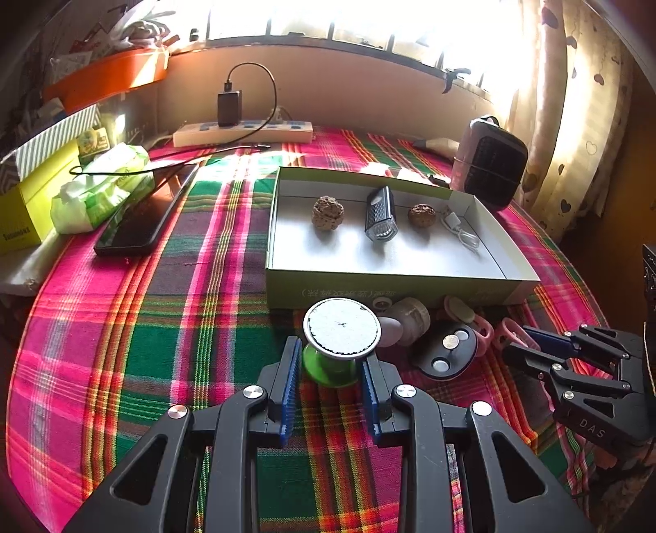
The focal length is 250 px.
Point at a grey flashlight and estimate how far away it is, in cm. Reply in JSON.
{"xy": [381, 213], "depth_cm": 21.4}
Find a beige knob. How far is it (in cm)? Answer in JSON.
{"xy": [410, 320], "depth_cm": 14.3}
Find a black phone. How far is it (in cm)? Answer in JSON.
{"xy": [139, 217], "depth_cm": 19.9}
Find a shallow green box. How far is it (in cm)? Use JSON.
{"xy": [389, 284], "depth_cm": 15.2}
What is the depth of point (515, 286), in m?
0.17
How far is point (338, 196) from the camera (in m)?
0.26
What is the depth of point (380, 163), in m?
0.38
